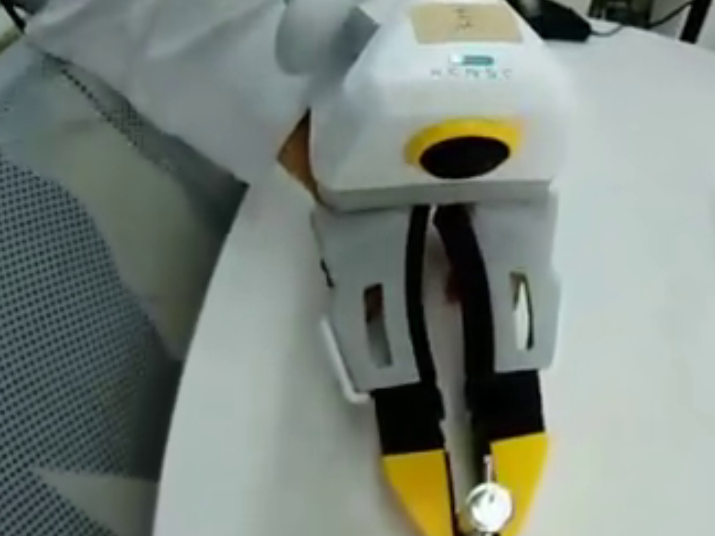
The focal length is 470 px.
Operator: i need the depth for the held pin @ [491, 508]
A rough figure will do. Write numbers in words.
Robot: Eleven centimetres
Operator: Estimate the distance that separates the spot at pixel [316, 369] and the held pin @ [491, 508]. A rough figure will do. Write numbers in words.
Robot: Eleven centimetres
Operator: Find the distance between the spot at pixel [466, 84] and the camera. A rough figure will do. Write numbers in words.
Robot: Ten centimetres
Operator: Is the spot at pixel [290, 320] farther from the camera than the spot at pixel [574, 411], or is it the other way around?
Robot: The spot at pixel [290, 320]
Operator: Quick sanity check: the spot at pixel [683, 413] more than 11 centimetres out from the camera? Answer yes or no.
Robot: Yes
